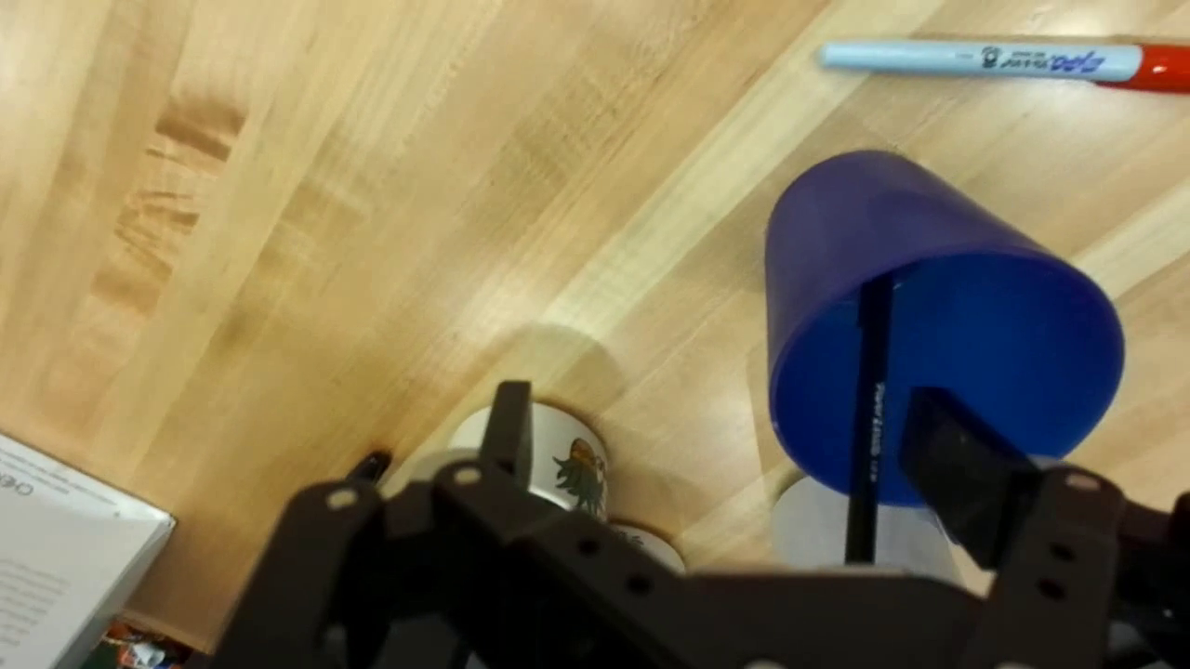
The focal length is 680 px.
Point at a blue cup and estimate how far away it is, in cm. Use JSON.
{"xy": [1006, 321], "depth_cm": 19.9}
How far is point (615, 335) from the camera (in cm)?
28.9
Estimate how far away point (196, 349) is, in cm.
31.9
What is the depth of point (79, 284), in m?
0.306
